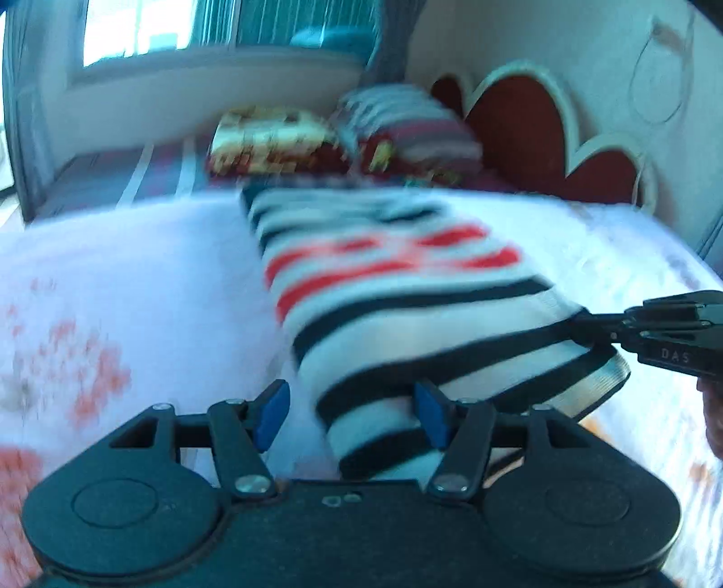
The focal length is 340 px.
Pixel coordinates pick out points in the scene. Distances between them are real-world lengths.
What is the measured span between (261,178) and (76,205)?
666 mm

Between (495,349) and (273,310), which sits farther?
(273,310)

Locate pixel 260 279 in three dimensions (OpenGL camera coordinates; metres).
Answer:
(-0.071, 0.021, -0.248)

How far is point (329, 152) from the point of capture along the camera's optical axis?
1048 millimetres

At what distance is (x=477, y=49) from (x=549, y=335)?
1.824m

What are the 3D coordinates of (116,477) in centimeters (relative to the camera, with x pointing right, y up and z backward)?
(-5.5, -3.9, -5.5)

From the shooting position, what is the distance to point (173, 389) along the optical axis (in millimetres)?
166

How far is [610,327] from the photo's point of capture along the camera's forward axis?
20.3 cm

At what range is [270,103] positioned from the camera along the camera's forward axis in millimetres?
1390

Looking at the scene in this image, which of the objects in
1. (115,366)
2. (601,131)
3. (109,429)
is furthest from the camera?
(601,131)

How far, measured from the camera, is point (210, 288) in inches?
9.06

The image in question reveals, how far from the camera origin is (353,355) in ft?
0.518

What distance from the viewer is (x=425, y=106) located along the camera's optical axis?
3.961ft

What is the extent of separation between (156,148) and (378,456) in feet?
5.251

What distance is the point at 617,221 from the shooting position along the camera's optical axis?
0.580 m

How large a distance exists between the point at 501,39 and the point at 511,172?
0.745m

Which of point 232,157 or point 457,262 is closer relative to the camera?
point 457,262

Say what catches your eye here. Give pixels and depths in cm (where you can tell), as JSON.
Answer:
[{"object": "red heart-shaped headboard", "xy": [519, 118], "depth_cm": 116.4}, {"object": "small knitted garment", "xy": [398, 289]}, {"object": "white bed sheet", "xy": [126, 281], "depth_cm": 21.8}, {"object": "patterned pillow", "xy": [270, 140], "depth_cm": 98.0}, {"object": "striped pillow", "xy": [406, 121], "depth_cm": 114.5}]
